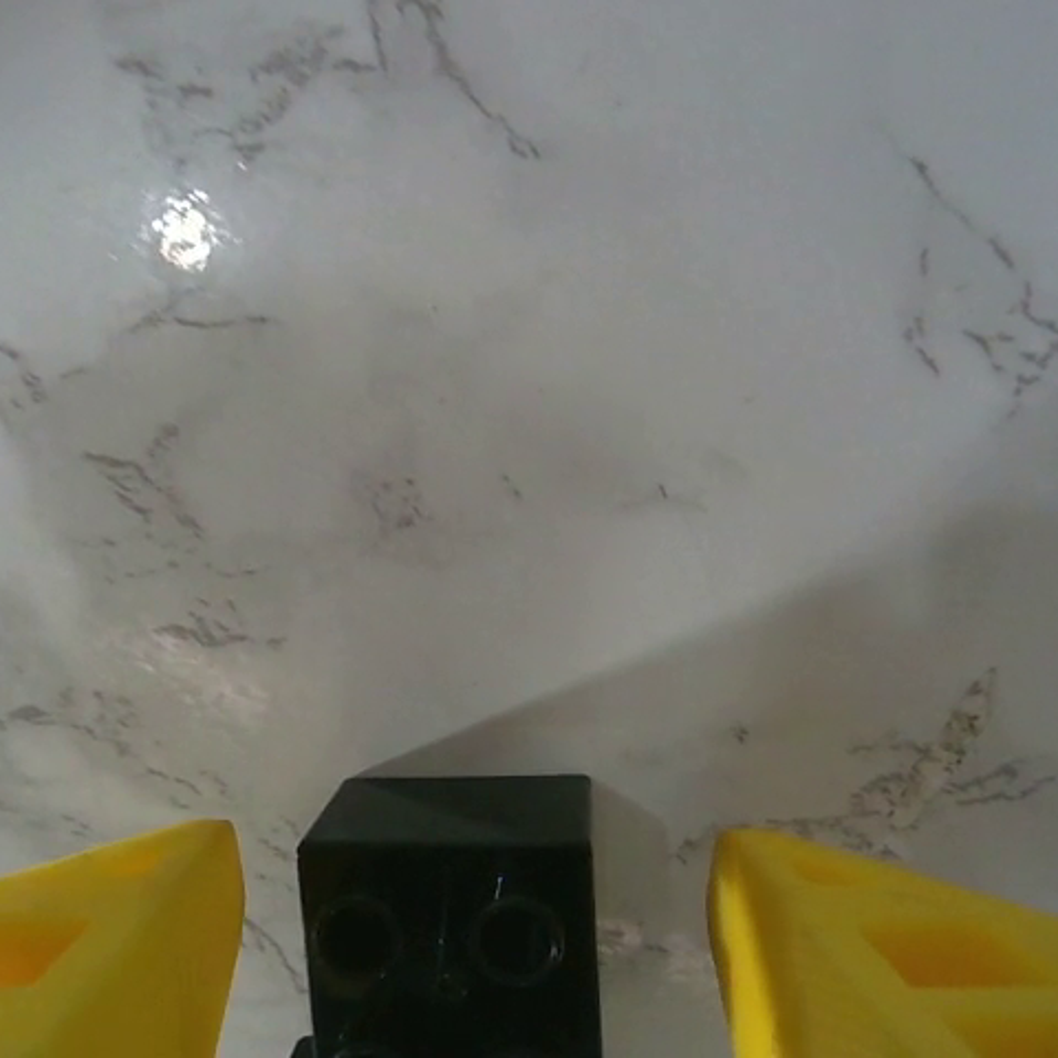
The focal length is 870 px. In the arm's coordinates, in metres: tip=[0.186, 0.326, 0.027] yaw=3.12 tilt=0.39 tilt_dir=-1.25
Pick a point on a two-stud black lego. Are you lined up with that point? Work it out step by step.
Two-stud black lego: pixel (444, 887)
Where the gripper would land: (476, 871)
Offset right in the picture ≈ -0.003 m
Offset up in the picture ≈ 0.001 m
Picture right, in the arm's axes = (cos(yaw), sin(yaw)) = (cos(3.12), sin(3.12)) = (-1.000, 0.022)
Picture up, in the arm's axes = (-sin(yaw), cos(yaw)) = (-0.022, -1.000)
Move = offset right × picture right + offset up × picture up = -0.003 × (-1.000, 0.022) + 0.001 × (-0.022, -1.000) = (0.003, -0.001) m
Target = tip + move = (0.186, 0.326) + (0.003, -0.001) = (0.189, 0.325) m
Distance to move = √(0.003² + (-0.001)²) = 0.003 m
Lined up (within 0.02 m)? 0.003 < 0.02, so yes
